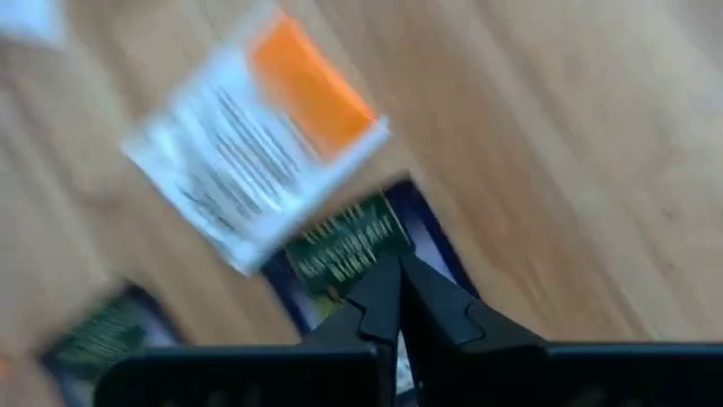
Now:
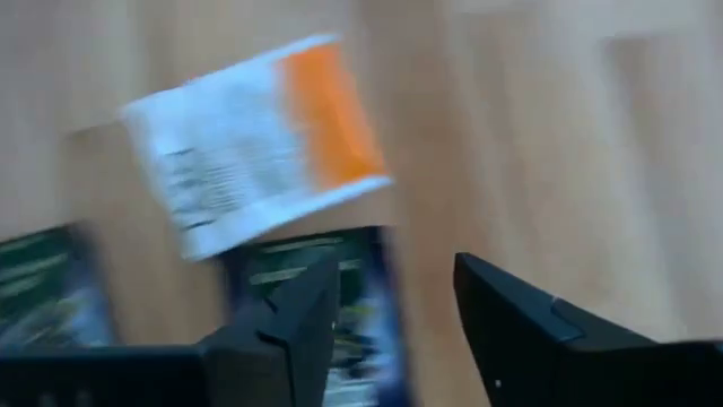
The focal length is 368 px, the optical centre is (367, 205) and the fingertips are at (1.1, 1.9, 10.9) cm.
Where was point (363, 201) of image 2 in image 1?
[378, 157]
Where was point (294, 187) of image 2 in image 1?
[301, 168]
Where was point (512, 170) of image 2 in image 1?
[528, 74]
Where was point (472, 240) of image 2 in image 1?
[508, 153]
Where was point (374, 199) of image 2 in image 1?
[388, 151]
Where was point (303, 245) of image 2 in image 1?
[337, 223]
